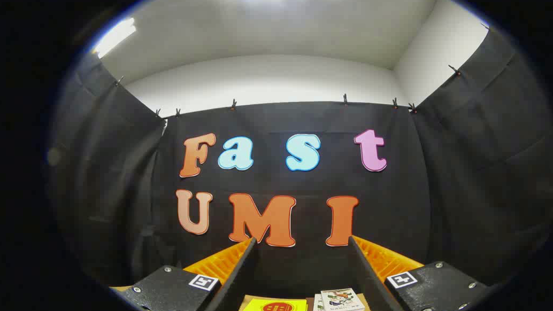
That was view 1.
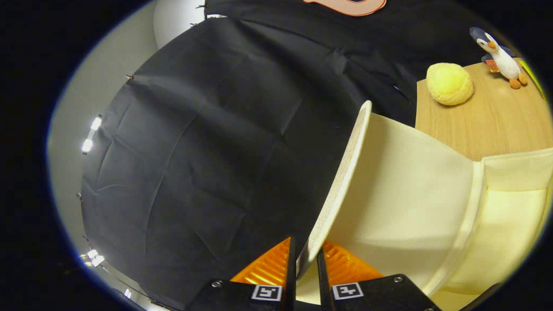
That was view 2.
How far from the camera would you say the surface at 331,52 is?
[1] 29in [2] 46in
1
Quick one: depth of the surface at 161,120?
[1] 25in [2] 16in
1
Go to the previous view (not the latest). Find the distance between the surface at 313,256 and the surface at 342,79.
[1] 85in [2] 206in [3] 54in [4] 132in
1
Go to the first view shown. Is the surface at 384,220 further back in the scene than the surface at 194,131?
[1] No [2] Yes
1
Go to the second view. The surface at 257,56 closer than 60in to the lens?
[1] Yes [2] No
1
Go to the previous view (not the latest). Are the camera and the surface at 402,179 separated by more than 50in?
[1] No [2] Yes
1
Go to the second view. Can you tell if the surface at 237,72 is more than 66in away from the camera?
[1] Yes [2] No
2
